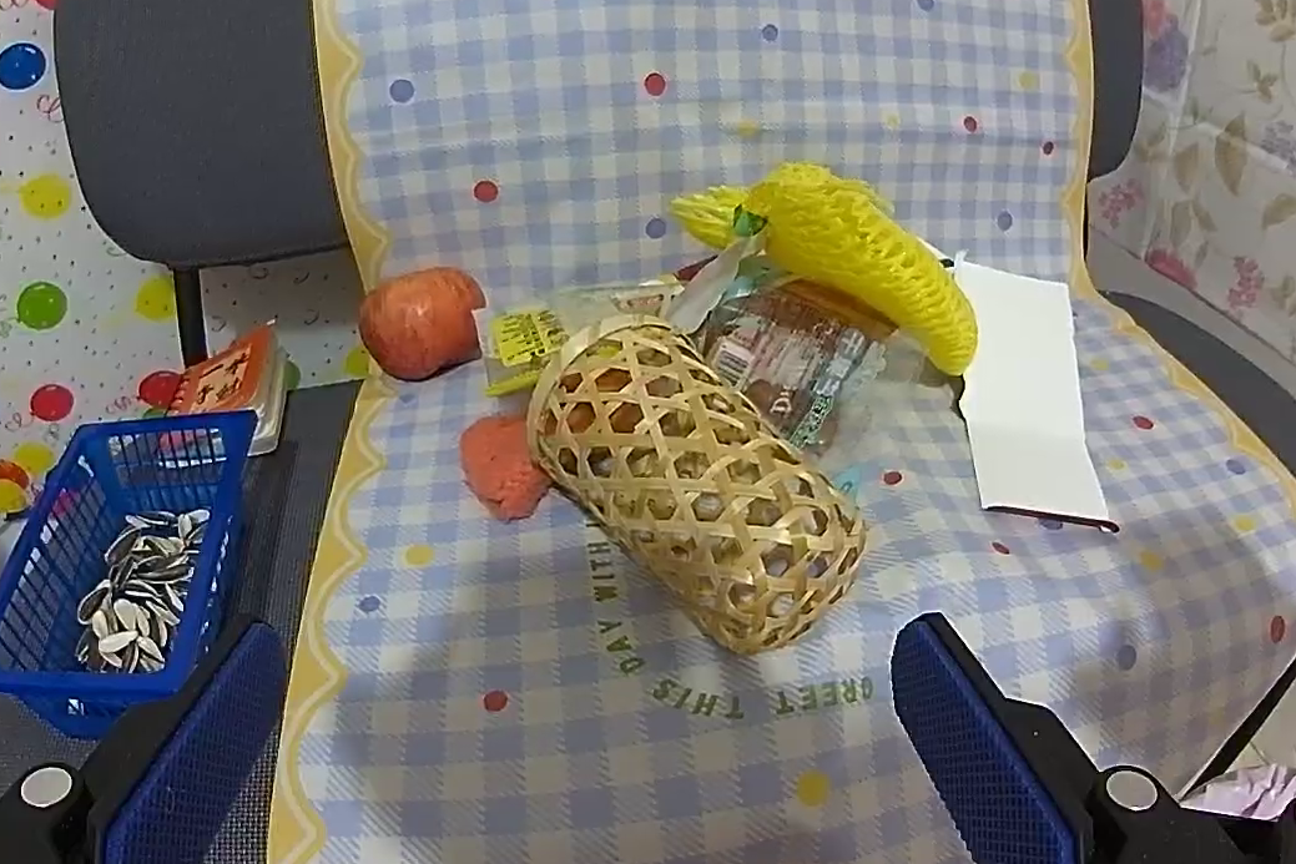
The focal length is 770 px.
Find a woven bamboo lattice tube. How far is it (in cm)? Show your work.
Position in the image: (689, 484)
Endpoints: (621, 548), (760, 413)
Span in the image = sqrt((760 - 621)**2 + (548 - 413)**2) = 194 px
Real span ~ 7.2 cm
Depth = focal length * real span / span in the image = 770 * 7.2 / 194 = 28.6 cm
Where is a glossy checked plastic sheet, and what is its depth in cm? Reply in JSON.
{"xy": [679, 84], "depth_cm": 45.6}
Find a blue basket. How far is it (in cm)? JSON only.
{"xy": [130, 534], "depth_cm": 33.6}
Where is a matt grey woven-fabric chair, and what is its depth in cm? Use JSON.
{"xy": [180, 84], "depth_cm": 40.9}
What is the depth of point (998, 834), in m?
0.07
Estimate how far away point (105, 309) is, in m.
0.56
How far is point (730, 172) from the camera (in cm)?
49.2
